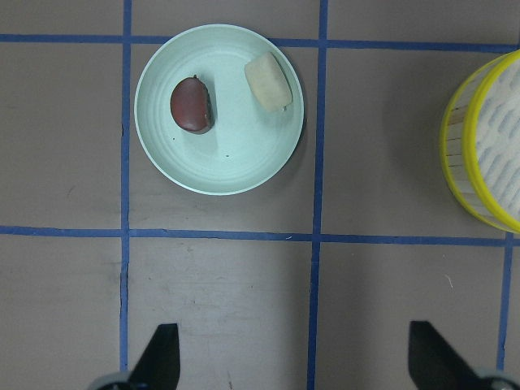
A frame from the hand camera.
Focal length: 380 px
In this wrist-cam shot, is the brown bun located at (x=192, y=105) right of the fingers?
no
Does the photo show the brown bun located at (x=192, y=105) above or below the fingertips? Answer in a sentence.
In the photo, the brown bun located at (x=192, y=105) is above the fingertips.
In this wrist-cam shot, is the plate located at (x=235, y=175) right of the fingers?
no
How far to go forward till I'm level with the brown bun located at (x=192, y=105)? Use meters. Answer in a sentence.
Counting only the direction the gripper points, the brown bun located at (x=192, y=105) is ahead of the jaw tips by 0.279 m.
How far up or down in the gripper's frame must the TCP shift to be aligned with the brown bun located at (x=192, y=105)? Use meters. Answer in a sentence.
In the tool frame, the vertical correction needed to align with the brown bun located at (x=192, y=105) is 0.132 m up.
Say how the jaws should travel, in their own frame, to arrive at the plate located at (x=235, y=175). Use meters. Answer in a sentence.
Measured from the fingertips in the end effector's frame, the plate located at (x=235, y=175) lies 0.046 m left, 0.050 m up and 0.313 m forward.
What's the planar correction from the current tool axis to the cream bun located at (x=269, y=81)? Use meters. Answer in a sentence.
Lining up the fingers on the cream bun located at (x=269, y=81) means moving them 0.004 m left and 0.159 m up.
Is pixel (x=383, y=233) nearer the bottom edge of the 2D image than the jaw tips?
No.
